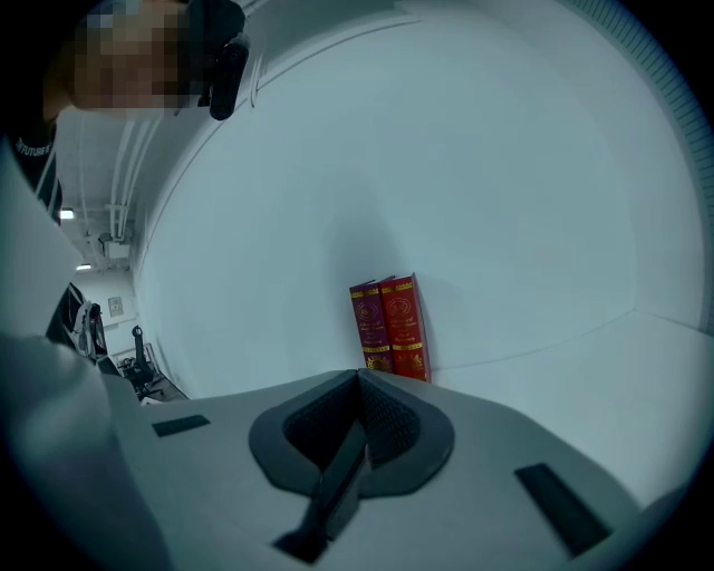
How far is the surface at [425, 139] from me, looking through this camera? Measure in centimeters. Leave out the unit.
33.3
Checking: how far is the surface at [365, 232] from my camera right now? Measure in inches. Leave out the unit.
16.4
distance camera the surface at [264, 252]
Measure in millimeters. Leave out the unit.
534
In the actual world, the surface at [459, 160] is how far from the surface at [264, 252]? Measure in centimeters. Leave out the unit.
63.6
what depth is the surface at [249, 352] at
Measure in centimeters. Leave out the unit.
63.8
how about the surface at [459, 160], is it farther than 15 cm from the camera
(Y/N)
Y
